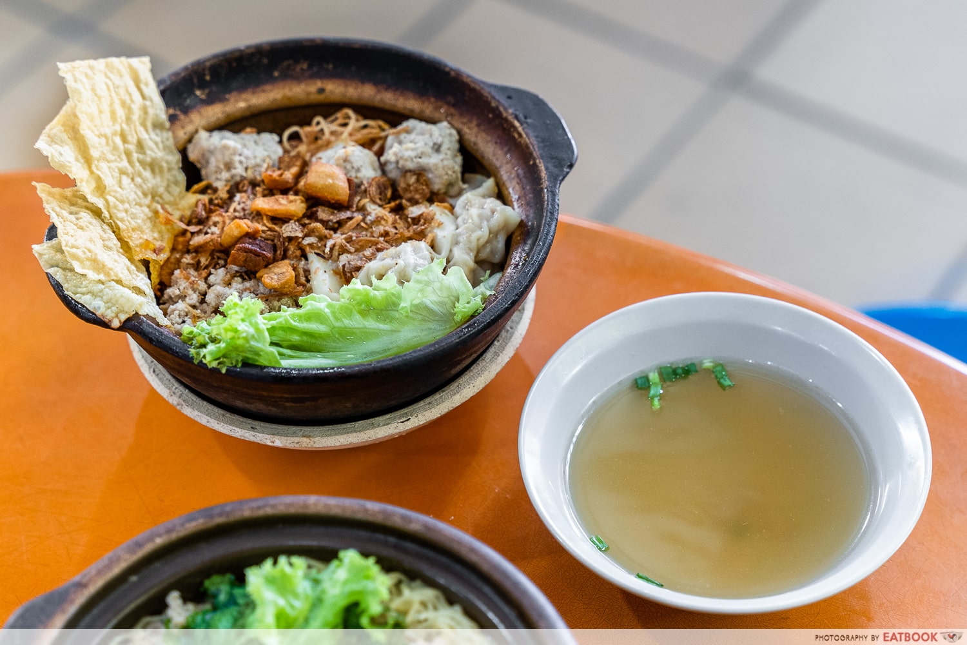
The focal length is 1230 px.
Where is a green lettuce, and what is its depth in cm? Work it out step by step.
Pixel: (341, 323)
Endpoints: (191, 349), (492, 291)
Size in pixels = √((492 − 191)² + (349 − 291)²) = 307 px
True size ≈ 9.9 cm
Distance from the camera = focal length × true size / size in pixels = 1230 × 9.9 / 307 = 39.7 cm
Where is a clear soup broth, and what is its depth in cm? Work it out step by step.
Pixel: (721, 484)
Endpoints: (568, 475), (869, 492)
Size in pixels = √((869 − 568)² + (492 − 475)²) = 301 px
True size ≈ 9.6 cm
Distance from the camera = focal length × true size / size in pixels = 1230 × 9.6 / 301 = 39.2 cm
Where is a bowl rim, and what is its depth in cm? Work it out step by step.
Pixel: (692, 598)
Endpoints: (518, 451), (927, 488)
Size in pixels = √((927 − 518)² + (488 − 451)²) = 411 px
True size ≈ 11.8 cm
Distance from the camera = focal length × true size / size in pixels = 1230 × 11.8 / 411 = 35.3 cm
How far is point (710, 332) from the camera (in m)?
0.415
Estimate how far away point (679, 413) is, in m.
0.408
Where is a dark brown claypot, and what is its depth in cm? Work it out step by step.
Pixel: (388, 97)
Endpoints: (241, 410), (450, 66)
Size in pixels = √((450 − 241)² + (410 − 66)²) = 403 px
True size ≈ 14.7 cm
Distance from the camera = focal length × true size / size in pixels = 1230 × 14.7 / 403 = 44.9 cm
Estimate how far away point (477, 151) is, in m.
0.461
